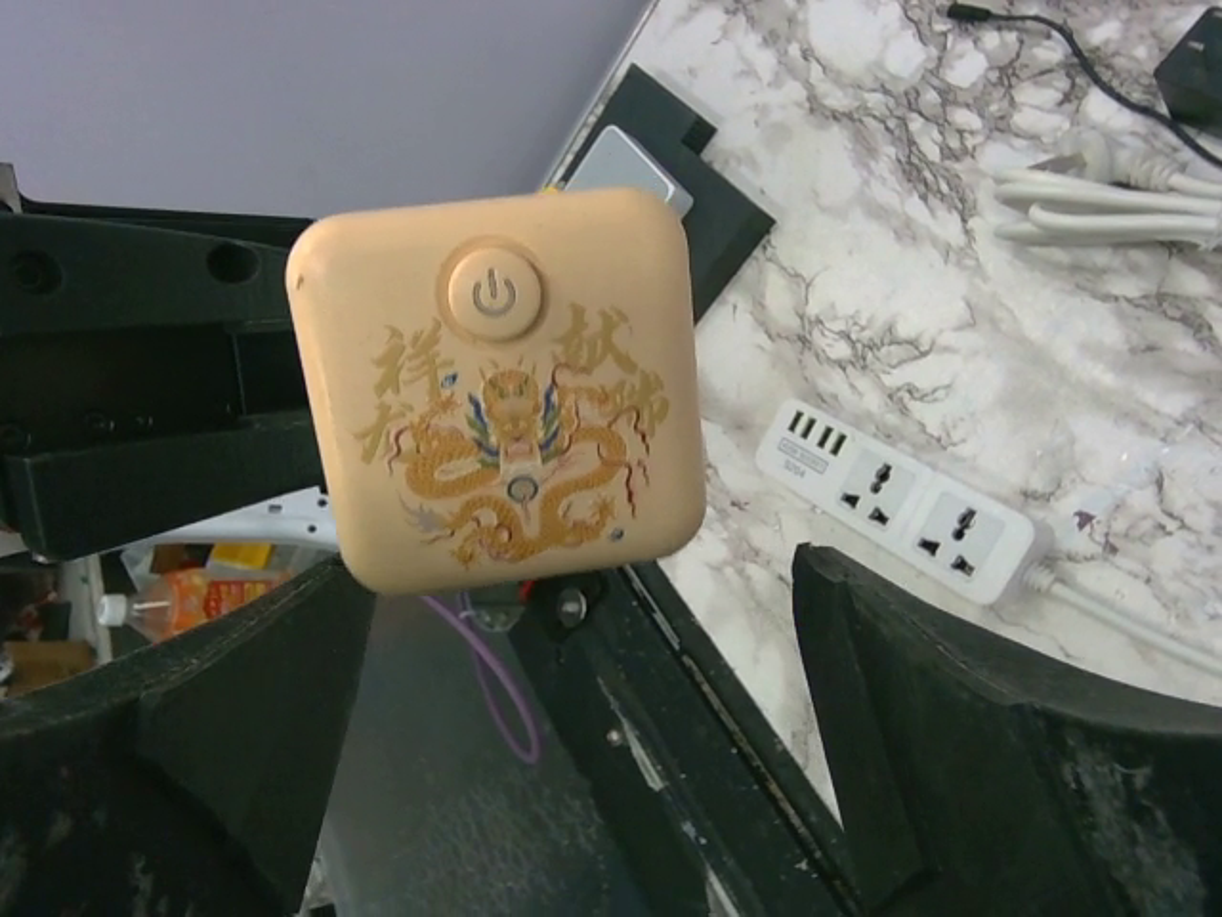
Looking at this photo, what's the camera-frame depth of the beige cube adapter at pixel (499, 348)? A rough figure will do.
around 4 inches
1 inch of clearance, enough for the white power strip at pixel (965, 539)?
no
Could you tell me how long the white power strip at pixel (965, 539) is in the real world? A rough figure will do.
around 6 inches
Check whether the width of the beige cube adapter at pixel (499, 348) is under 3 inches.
yes
